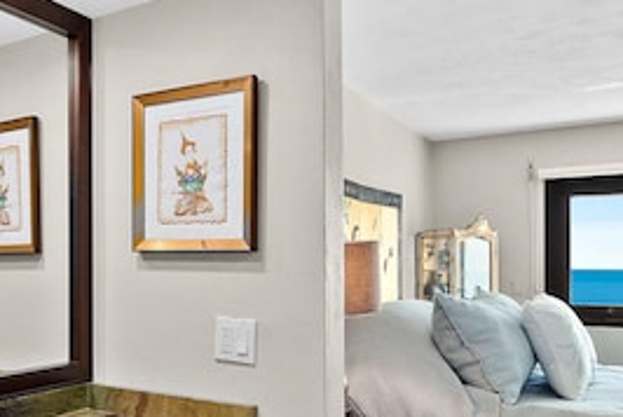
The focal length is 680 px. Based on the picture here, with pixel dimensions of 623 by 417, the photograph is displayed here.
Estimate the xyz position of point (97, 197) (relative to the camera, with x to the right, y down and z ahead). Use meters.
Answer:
(-0.67, -0.04, 2.06)

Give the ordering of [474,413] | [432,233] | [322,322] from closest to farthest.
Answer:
[322,322], [474,413], [432,233]

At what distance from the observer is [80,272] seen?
79.0 inches

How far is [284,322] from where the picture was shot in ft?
5.97

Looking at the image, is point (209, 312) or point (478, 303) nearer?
point (209, 312)

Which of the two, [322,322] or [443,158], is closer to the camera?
[322,322]

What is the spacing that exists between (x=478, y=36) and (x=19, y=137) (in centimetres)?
209

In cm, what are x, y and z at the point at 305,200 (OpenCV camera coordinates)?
(-3, -2, 183)

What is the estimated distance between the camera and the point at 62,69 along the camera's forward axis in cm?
204

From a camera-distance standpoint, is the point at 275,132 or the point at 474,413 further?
the point at 474,413

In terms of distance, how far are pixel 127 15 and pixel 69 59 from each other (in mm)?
223

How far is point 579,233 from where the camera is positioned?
577 cm

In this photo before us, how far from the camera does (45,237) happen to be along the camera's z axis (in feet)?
6.52

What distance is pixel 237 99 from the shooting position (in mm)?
1889

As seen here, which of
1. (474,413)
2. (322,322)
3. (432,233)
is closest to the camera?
(322,322)

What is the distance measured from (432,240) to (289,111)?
11.6 ft

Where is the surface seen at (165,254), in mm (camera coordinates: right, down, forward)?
(-432, 133, 1970)

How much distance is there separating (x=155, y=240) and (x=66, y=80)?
0.58 metres

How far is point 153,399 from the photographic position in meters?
1.94

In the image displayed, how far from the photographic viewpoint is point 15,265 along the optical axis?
192 cm

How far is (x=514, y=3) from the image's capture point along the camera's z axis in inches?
115

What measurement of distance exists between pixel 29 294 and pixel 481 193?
4383mm

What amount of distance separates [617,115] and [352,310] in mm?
3104
